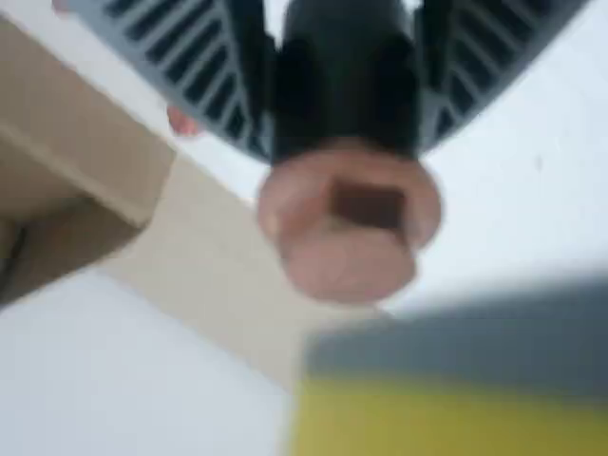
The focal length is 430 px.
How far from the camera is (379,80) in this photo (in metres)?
0.133

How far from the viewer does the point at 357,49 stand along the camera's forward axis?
0.133 metres

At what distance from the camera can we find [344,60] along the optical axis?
0.435 ft

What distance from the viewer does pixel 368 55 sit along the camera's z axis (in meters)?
0.133

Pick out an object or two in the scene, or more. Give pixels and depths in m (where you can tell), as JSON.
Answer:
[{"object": "black cylindrical sleeve", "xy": [344, 100], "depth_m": 0.131}, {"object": "round copper bolt", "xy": [347, 223]}]

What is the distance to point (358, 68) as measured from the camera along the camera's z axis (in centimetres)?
13.2
